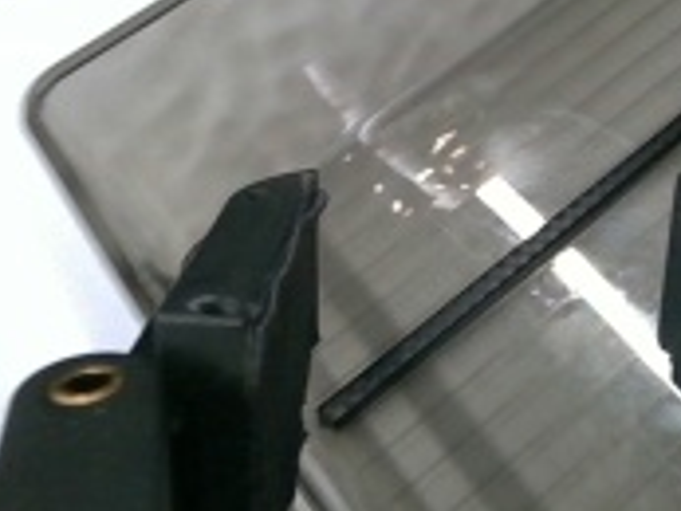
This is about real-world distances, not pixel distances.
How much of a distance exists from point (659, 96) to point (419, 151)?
2.70 inches

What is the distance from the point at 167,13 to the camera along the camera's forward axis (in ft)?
0.60

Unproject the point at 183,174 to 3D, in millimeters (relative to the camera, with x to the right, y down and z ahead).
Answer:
(-40, -21, 221)

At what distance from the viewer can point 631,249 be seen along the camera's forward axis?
21.0 centimetres

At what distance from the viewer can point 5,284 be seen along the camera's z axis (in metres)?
0.26

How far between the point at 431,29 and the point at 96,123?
0.10 metres

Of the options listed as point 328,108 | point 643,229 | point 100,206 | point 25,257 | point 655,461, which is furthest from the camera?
point 25,257

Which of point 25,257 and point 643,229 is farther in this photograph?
point 25,257

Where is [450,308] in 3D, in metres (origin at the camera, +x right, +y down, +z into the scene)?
(0.028, 0.013, 0.215)

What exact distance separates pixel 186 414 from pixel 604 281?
0.15 m

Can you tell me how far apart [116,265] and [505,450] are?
3.84 inches

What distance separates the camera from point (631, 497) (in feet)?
0.60

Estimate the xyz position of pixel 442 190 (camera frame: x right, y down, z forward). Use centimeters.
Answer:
(2.8, -1.8, 23.2)

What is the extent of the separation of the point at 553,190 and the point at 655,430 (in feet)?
0.22

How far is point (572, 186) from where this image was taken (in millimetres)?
222

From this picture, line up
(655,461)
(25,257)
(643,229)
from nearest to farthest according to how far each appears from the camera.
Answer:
(655,461) → (643,229) → (25,257)

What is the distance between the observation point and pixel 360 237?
0.23m

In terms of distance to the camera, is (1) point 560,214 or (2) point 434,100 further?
(2) point 434,100

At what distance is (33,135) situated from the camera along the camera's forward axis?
17.2 cm

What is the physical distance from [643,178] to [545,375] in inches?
2.34

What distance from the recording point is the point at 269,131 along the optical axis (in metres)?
0.23

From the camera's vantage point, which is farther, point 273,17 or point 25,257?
point 25,257

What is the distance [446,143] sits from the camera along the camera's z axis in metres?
0.24
